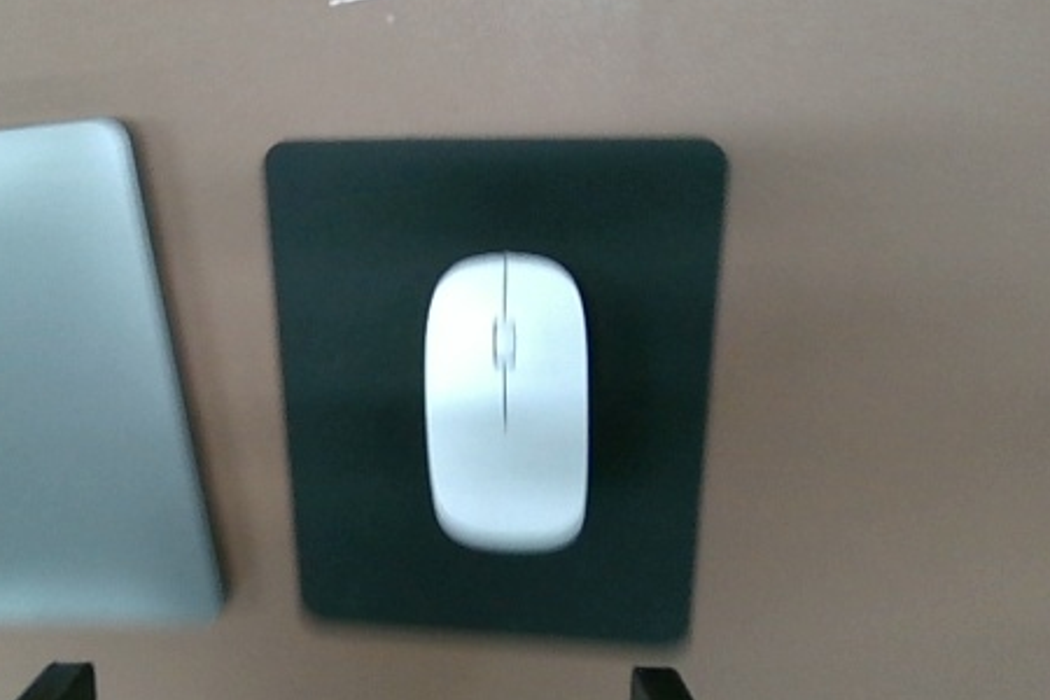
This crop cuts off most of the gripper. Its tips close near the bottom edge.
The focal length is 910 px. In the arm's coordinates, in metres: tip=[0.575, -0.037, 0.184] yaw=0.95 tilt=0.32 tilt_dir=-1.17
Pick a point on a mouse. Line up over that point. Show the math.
Mouse: pixel (505, 318)
Where the gripper would land: (476, 344)
Error right in the image ≈ 0.010 m
Error up in the image ≈ 0.010 m
Image right, in the arm's axes = (cos(yaw), sin(yaw)) = (cos(0.95), sin(0.95)) = (0.582, 0.813)
Image up, in the arm's axes = (-sin(yaw), cos(yaw)) = (-0.813, 0.582)
Move = error right * image right + error up * image up = 0.010 * (0.582, 0.813) + 0.010 * (-0.813, 0.582) = (-0.002, 0.014) m
Target = tip + move = (0.575, -0.037) + (-0.002, 0.014) = (0.573, -0.023) m
Length of the move = sqrt((-0.002)^2 + 0.014^2) = 0.014 m
Lined up before moving (within 0.02 m)? 0.014 < 0.02, so yes
